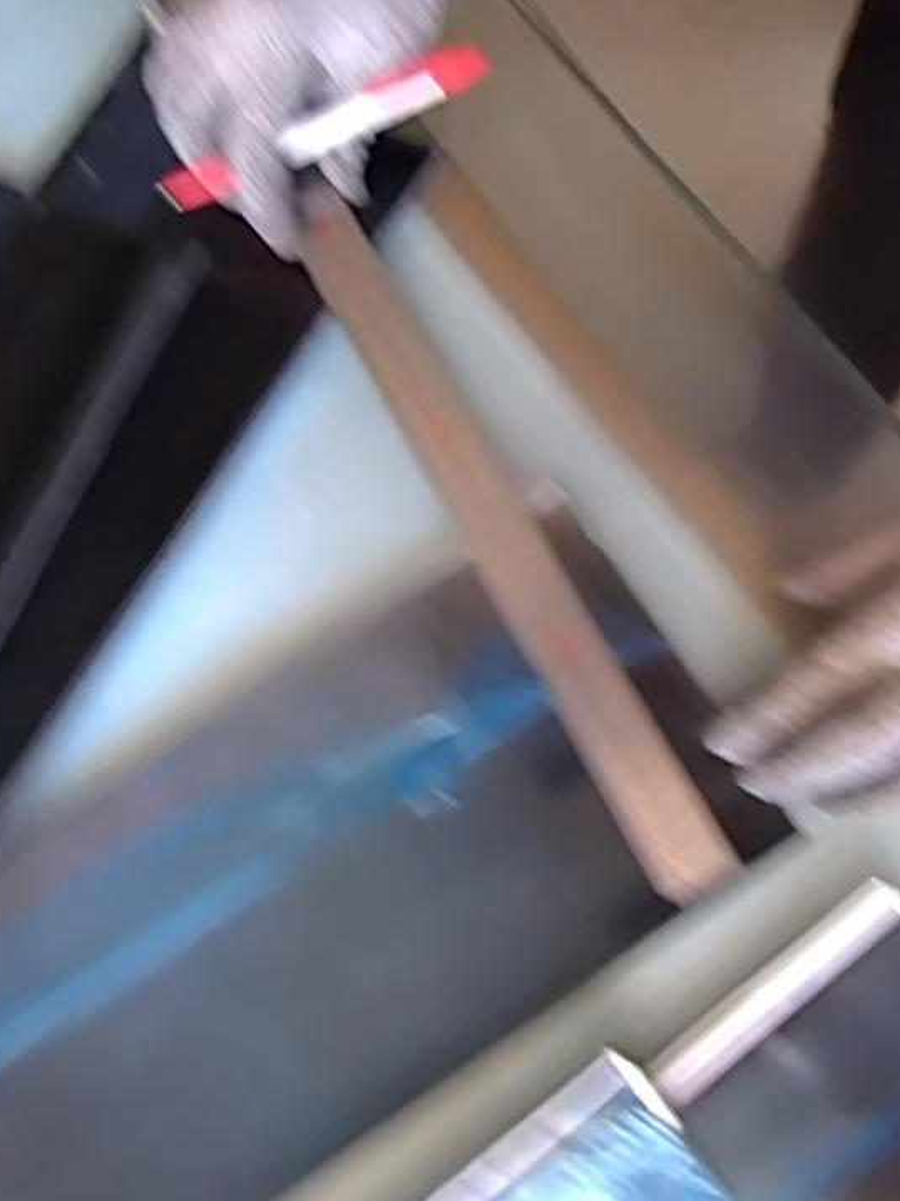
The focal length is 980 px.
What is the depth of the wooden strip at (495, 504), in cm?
38.6
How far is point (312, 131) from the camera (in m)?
0.393
